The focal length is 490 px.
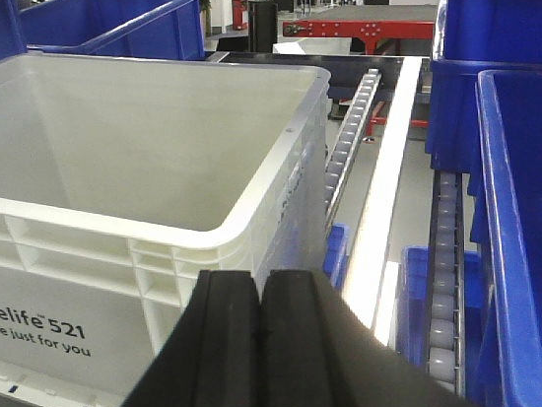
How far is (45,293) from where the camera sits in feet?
1.104

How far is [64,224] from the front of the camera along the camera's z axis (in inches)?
11.27

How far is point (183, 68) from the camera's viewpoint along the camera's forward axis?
0.529m

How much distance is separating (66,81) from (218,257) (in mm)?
416

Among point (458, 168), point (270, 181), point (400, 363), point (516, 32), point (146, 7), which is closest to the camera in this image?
point (400, 363)

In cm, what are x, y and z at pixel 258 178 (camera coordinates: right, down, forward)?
(-0.8, -1.7, 32.5)

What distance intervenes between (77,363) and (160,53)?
0.774m

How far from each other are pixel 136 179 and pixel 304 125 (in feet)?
1.018

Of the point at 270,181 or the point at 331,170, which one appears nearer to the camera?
the point at 270,181

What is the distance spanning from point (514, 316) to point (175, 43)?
96.4 centimetres

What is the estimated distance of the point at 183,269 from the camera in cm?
28.5

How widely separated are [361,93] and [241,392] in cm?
102.8

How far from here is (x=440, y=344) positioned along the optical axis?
49.0 cm

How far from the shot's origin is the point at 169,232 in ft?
0.911

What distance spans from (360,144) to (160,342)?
0.644 metres

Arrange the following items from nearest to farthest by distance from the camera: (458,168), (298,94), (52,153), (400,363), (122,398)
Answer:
1. (400,363)
2. (122,398)
3. (298,94)
4. (52,153)
5. (458,168)

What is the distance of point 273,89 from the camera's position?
0.513 metres

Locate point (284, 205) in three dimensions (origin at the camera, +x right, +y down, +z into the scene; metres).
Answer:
(0.010, 0.001, 0.372)

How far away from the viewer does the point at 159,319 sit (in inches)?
12.57

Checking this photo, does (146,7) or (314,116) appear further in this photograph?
(146,7)

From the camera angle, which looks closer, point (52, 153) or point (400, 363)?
point (400, 363)

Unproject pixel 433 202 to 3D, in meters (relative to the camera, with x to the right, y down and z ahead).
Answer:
(0.229, -0.002, 0.697)

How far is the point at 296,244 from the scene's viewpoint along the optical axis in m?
0.440
